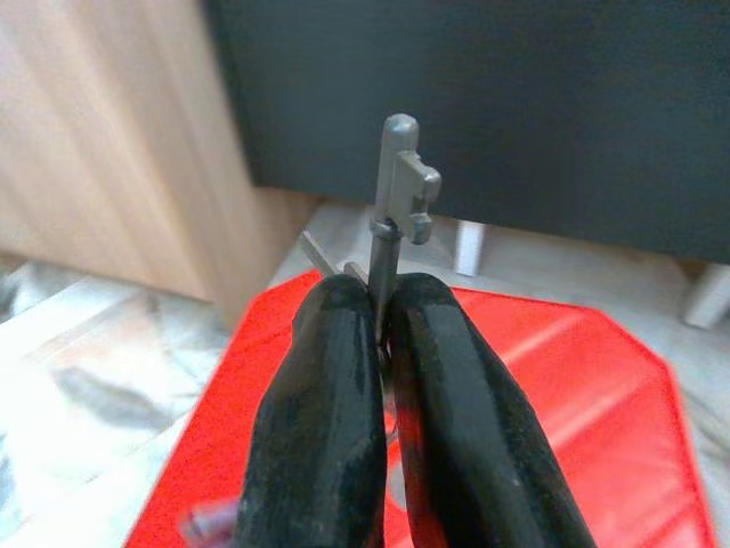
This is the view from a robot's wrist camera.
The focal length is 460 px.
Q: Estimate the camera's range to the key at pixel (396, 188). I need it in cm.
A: ~8.0cm.
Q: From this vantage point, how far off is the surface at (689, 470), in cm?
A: ~20.8cm.
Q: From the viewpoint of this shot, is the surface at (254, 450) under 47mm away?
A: No.
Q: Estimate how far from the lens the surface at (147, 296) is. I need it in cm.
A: ~89.1cm.
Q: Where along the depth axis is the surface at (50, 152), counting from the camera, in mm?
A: ~602mm.
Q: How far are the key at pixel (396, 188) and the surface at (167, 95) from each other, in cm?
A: ~55.5cm.
